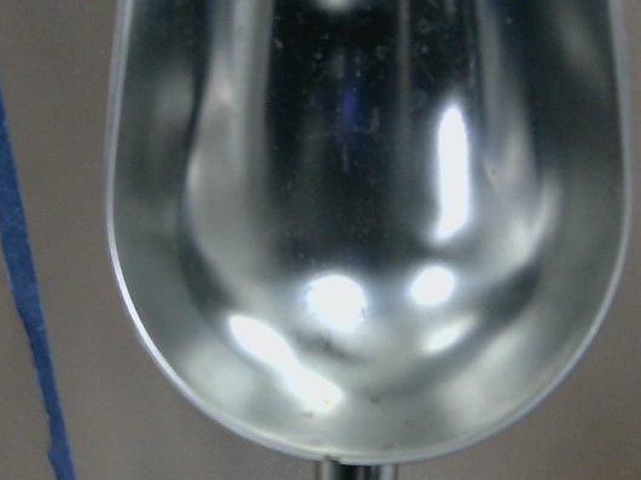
- Tell me how far into the scene the trough-shaped bowl @ 368,205 sits, measured from the camera. In centimetres, please.
- About 14.5 cm
- Can you see whether the spot at 69,366 or the spot at 267,51 is farther from the camera?
- The spot at 69,366
- Quick one: depth of the spot at 280,142 (centimetres)?
- About 14.7 cm
- The spot at 222,176 is how far from the camera (centimetres)?
- About 14.8 cm
- Identify whichever of the spot at 572,42 and the spot at 39,297 lies farther from the camera.
- The spot at 39,297
- Depth estimate for the spot at 412,170, please. In centimetres, please.
- About 14.6 cm
- distance the trough-shaped bowl @ 368,205 and the spot at 412,170
In centimetres, please.
- About 1.5 cm
